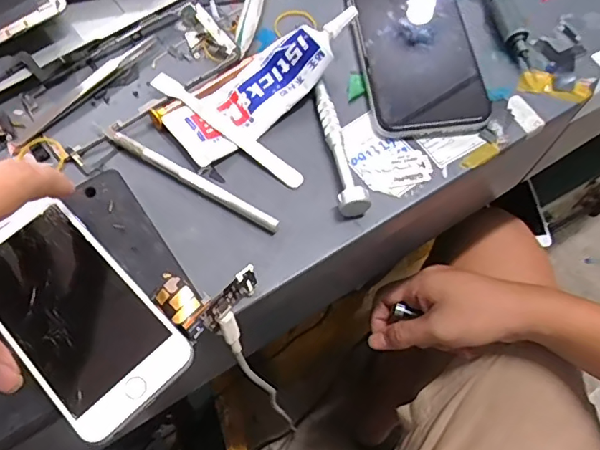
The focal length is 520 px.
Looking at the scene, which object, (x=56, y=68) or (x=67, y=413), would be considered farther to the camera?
(x=56, y=68)

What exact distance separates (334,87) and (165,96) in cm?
11.4

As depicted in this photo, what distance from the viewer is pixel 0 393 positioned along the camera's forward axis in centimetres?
24.2

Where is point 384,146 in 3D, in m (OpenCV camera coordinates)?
(0.053, -0.050, 0.338)

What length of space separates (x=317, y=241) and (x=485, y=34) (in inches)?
7.80

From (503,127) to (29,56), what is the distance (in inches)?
12.26

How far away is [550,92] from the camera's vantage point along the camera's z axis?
0.360 metres

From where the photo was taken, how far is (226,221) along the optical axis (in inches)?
12.28

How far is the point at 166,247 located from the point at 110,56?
162 mm

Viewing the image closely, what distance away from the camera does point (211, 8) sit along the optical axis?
379 mm

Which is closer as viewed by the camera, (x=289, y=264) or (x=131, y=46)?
(x=289, y=264)

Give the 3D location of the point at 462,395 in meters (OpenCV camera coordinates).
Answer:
(0.148, 0.158, 0.481)

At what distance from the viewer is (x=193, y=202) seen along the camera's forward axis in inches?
12.45

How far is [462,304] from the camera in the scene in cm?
45.6

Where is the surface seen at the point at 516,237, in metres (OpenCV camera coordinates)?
(0.225, 0.014, 0.558)

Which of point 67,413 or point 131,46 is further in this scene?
point 131,46

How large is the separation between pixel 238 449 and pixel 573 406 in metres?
0.448

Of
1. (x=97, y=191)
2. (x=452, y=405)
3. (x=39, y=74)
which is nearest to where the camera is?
(x=97, y=191)

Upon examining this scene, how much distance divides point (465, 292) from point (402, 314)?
6.7cm

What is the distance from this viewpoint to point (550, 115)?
355 mm

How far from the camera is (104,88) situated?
34.7 centimetres

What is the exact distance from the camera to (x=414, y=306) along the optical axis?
0.491 m

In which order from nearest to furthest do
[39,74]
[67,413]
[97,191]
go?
[67,413] → [97,191] → [39,74]
